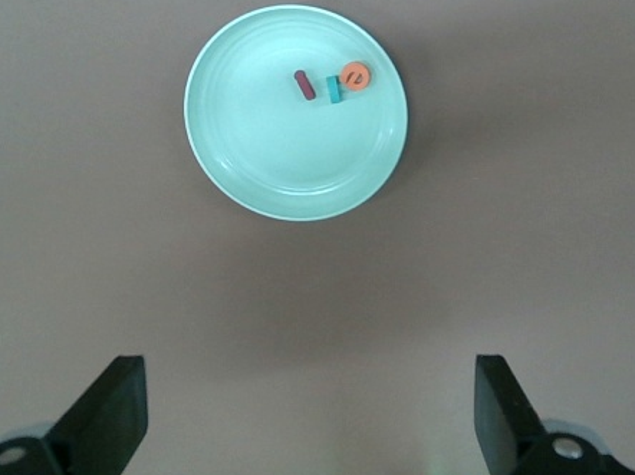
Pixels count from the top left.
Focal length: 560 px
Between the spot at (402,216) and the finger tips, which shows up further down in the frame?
The finger tips

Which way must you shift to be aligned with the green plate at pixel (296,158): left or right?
Left

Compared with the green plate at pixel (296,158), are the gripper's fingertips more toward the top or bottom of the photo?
Bottom

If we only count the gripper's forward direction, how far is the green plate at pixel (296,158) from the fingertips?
~14.2 in

